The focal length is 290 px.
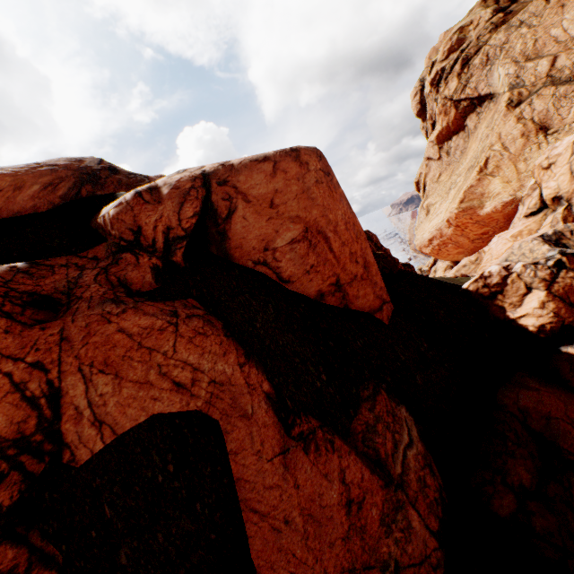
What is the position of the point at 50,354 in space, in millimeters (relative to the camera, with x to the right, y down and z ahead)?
(-3718, 1065, 4516)

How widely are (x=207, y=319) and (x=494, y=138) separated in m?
29.8

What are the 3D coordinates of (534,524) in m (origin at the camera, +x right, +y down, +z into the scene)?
(4.36, 4.19, 5.07)

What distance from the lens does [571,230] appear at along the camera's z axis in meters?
9.55

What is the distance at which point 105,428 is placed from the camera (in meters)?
4.39

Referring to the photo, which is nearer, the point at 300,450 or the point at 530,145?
the point at 300,450

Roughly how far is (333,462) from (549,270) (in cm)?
867

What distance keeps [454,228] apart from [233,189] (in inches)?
1061

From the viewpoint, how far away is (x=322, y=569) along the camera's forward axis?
411 centimetres

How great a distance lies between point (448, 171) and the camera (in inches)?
1209

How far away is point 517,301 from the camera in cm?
860

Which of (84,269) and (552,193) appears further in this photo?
(552,193)

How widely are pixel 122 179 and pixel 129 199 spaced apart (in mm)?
3880

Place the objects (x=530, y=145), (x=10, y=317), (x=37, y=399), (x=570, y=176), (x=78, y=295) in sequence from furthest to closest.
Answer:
(x=530, y=145) > (x=570, y=176) > (x=78, y=295) > (x=10, y=317) > (x=37, y=399)

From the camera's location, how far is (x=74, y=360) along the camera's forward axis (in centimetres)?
457

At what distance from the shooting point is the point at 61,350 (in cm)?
460

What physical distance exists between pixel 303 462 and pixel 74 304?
479 centimetres

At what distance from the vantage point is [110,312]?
16.7 feet

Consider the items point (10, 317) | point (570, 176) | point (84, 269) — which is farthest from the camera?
point (570, 176)

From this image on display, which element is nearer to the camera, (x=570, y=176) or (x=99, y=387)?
(x=99, y=387)

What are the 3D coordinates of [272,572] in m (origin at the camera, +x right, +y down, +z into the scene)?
(-0.21, 4.03, 4.05)

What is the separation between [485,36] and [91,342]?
4006cm

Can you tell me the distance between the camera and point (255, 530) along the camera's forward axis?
4.22 meters
